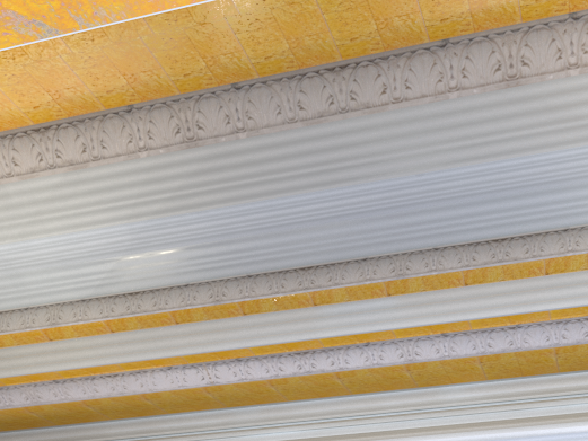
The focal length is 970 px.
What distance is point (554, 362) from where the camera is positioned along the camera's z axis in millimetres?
5718

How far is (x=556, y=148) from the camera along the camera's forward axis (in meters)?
5.01

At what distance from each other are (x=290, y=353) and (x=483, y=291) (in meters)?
1.21

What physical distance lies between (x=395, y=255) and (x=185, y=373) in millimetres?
1545

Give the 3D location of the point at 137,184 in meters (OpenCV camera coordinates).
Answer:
(-0.86, -0.18, 5.64)

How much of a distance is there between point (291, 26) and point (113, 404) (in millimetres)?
2760

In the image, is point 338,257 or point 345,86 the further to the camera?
point 338,257

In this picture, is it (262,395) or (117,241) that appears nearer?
(117,241)

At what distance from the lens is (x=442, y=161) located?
5168mm

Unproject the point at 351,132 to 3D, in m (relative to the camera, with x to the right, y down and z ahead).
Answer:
(0.30, -0.42, 5.28)

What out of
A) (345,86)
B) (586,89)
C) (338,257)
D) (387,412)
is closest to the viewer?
(586,89)

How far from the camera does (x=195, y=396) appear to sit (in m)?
6.30

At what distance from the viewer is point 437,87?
514 centimetres

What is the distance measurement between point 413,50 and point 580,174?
3.39ft

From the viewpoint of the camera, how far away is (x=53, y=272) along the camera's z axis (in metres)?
6.12

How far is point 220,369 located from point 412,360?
3.92 ft

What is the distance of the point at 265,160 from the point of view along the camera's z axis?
17.8ft

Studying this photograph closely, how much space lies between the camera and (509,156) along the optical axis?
508 cm

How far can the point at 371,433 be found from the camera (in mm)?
5912

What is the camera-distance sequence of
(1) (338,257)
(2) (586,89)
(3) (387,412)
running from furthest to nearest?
(3) (387,412) > (1) (338,257) > (2) (586,89)

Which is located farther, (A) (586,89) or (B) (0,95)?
(B) (0,95)

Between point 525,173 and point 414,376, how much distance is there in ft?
4.73

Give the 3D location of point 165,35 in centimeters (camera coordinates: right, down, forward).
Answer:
(-61, -83, 513)
